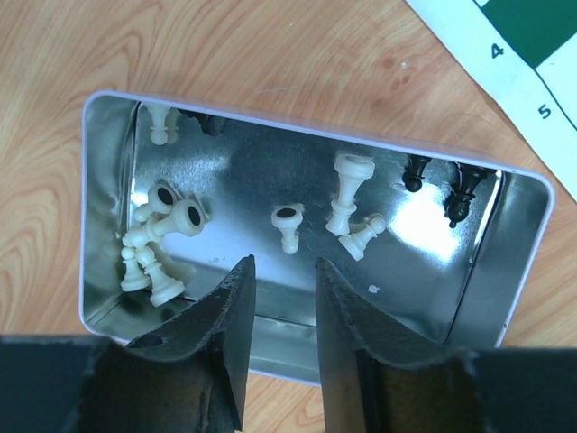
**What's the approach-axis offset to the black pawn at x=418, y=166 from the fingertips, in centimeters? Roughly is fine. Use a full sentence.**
The axial distance from the jaws to the black pawn at x=418, y=166 is 6 centimeters.

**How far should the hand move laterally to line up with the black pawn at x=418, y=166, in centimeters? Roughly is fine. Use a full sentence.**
With respect to the gripper tips, the lateral displacement of the black pawn at x=418, y=166 is 6 centimeters to the right.

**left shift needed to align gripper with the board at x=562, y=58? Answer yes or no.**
no

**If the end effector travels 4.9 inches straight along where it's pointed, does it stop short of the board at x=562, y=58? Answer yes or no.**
no

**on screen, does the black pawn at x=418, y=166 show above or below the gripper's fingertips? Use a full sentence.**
In the photo, the black pawn at x=418, y=166 is above the gripper's fingertips.

